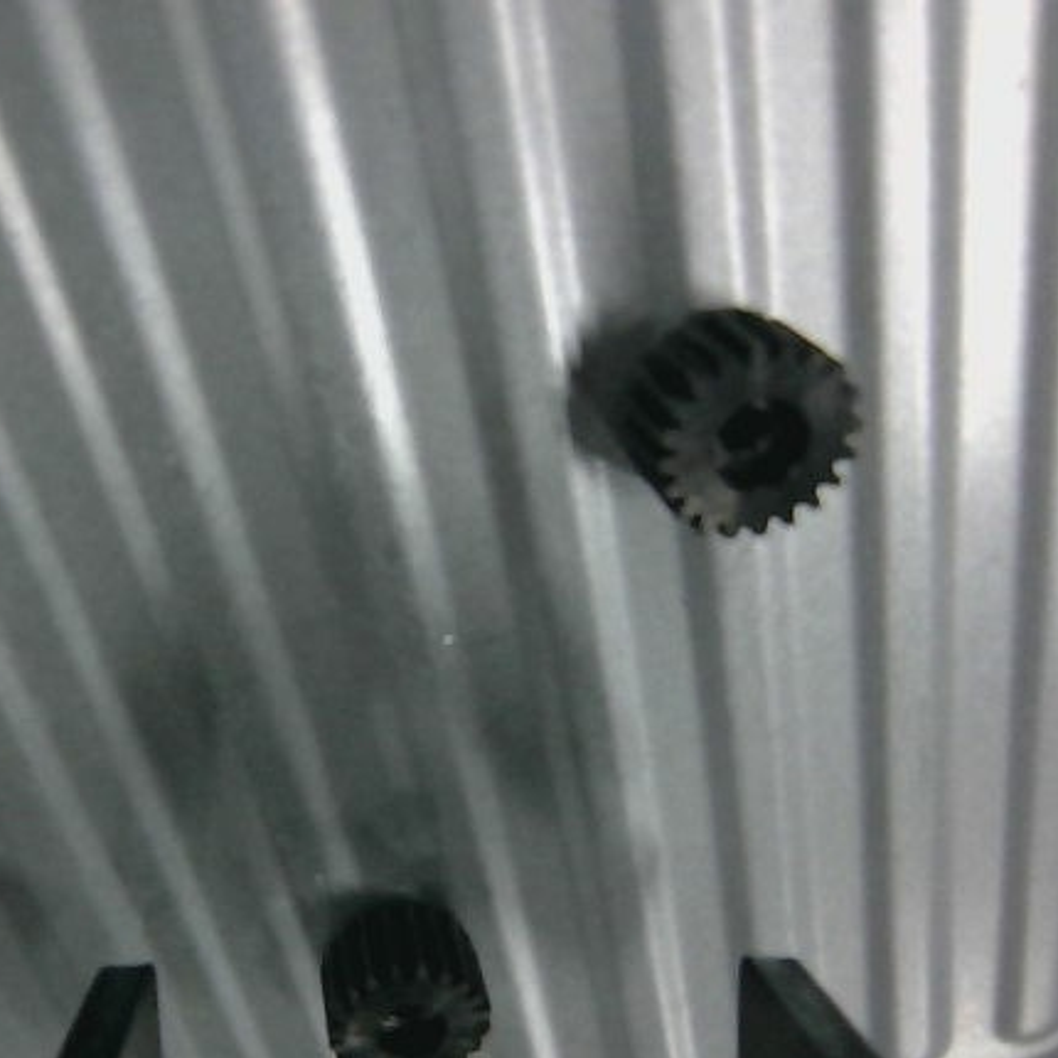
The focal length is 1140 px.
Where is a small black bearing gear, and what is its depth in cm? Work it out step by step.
Pixel: (407, 997)
Edges: (327, 1000), (483, 982)
Apparent size = √((483 - 327)² + (1000 - 982)²) = 157 px
Actual size ≈ 2.0 cm
Depth = focal length × actual size / apparent size = 1140 × 2.0 / 157 = 14.5 cm
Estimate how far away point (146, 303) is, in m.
0.112
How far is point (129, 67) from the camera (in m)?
0.102
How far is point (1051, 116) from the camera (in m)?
0.114
